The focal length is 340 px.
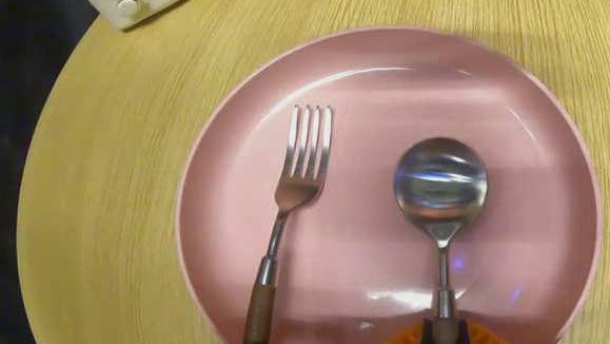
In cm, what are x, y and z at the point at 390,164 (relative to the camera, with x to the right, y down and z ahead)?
(4.5, -0.5, 17.8)

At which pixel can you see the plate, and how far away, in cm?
(387,71), 19.1 cm

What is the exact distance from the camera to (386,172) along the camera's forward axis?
17.8 cm

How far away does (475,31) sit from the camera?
0.193 m

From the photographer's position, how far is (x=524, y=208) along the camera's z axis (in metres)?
0.142

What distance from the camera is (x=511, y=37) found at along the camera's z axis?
0.598ft

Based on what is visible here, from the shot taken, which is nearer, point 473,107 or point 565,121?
point 565,121

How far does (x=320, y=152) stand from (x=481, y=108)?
93 millimetres

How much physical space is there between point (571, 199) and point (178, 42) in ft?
1.105

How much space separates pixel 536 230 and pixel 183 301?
0.720 feet

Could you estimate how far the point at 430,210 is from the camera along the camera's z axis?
144mm

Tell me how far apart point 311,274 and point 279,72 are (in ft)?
0.422

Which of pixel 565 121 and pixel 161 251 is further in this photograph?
pixel 161 251

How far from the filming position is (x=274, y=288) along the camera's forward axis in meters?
0.155

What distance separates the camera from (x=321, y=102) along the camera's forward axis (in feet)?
0.657

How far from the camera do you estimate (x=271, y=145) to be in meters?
0.202

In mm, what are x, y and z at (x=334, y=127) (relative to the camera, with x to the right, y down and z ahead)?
(16, -29, 195)

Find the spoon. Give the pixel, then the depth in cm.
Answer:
(439, 185), 14.3 cm

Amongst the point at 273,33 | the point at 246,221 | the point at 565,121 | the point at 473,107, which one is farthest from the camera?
the point at 273,33
